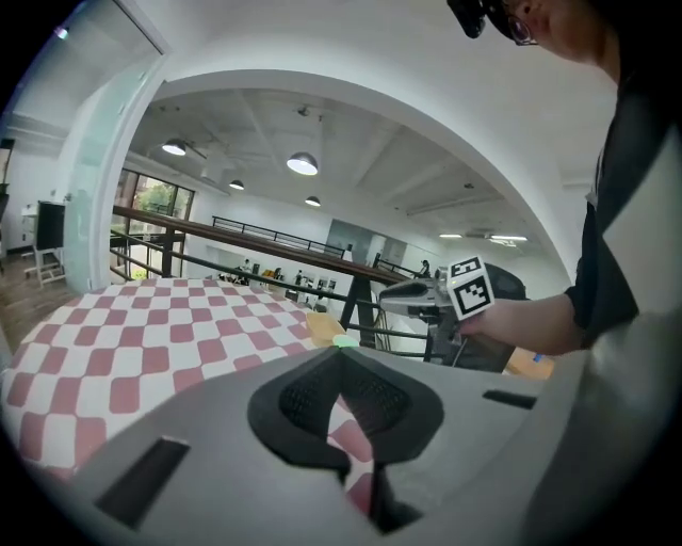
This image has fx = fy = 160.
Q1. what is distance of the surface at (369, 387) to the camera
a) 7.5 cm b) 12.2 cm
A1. a)

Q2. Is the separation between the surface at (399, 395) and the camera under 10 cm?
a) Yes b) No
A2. a)

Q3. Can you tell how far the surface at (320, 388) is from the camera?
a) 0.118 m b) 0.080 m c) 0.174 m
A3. b)

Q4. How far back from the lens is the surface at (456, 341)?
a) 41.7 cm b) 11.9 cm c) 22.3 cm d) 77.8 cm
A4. c)

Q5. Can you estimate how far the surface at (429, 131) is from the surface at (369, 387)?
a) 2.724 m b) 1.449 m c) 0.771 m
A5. b)

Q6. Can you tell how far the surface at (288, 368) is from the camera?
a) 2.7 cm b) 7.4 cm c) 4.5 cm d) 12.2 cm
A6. b)

